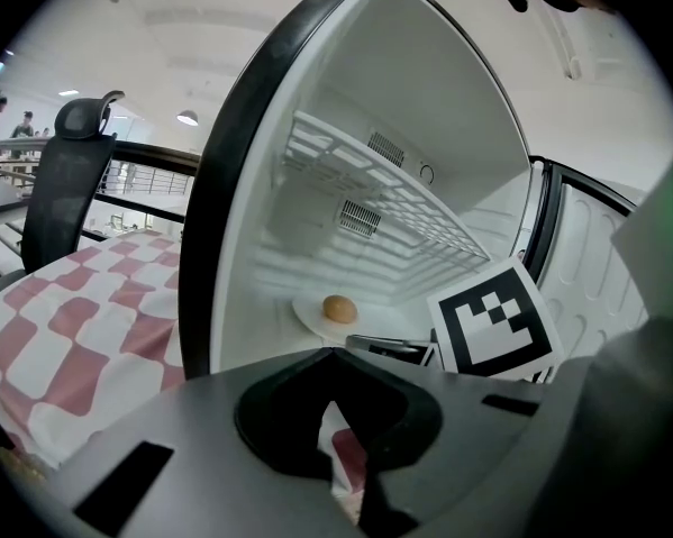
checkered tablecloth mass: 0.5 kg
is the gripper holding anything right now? No, it doesn't appear to be holding anything.
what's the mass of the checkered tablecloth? The checkered tablecloth's mass is given as 0.5 kg.
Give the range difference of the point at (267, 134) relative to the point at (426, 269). Approximately -29.4 cm.
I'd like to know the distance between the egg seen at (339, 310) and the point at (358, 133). Approximately 31.1 cm.
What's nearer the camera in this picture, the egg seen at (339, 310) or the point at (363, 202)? The egg seen at (339, 310).
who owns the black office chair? I can't tell who owns the chair from a photo.
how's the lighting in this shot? bright and even
